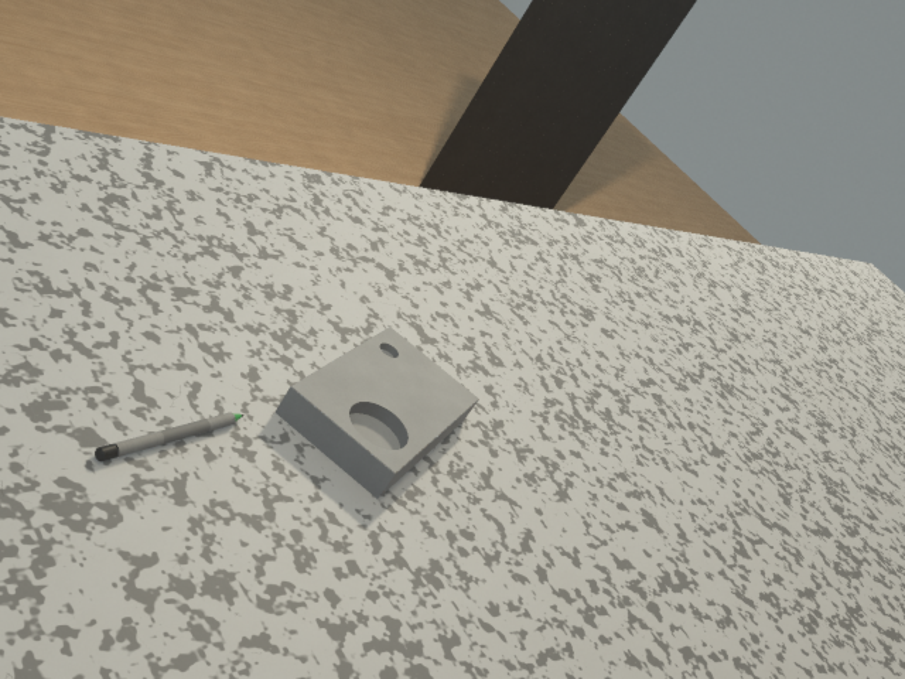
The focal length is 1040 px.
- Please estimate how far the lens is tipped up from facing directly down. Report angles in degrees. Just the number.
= 63
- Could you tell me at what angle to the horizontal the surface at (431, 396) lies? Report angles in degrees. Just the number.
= 0
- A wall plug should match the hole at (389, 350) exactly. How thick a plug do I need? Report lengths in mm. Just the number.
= 14
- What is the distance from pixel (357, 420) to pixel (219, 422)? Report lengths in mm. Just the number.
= 91
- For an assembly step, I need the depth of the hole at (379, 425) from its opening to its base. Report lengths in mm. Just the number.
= 10
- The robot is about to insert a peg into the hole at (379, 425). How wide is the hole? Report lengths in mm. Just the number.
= 40
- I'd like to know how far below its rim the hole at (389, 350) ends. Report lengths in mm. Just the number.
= 6
